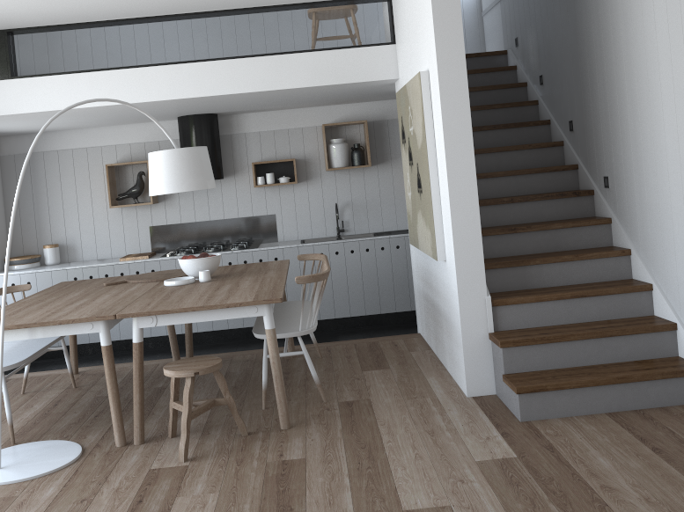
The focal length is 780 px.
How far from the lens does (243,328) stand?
7828mm

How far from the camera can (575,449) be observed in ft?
12.5

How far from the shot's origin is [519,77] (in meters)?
7.02

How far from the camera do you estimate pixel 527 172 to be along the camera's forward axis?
19.0 feet

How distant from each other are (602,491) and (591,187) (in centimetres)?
278

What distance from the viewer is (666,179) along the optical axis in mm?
4461

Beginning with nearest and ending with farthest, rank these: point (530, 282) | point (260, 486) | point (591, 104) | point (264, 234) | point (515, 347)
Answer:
point (260, 486) < point (515, 347) < point (530, 282) < point (591, 104) < point (264, 234)

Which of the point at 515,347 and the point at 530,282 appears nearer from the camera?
the point at 515,347

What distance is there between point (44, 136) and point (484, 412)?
5762mm

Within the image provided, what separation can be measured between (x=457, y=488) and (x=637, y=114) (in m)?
2.58

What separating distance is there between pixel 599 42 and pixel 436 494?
327cm

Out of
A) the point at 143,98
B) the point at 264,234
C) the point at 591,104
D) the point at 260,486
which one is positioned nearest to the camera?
the point at 260,486

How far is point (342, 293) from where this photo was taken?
25.7 ft

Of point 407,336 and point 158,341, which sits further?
point 158,341

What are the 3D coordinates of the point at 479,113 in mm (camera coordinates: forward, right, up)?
(6565, 1167, 1210)

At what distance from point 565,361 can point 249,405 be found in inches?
77.1

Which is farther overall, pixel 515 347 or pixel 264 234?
pixel 264 234

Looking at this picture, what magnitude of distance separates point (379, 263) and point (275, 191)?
1404mm

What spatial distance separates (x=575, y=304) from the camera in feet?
15.7

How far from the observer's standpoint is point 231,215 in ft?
27.1

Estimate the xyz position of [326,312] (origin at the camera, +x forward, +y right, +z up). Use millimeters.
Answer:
(7845, -157, -560)

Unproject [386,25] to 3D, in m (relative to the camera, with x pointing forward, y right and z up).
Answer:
(6.35, 0.37, 1.92)

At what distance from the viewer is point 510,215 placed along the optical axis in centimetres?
555
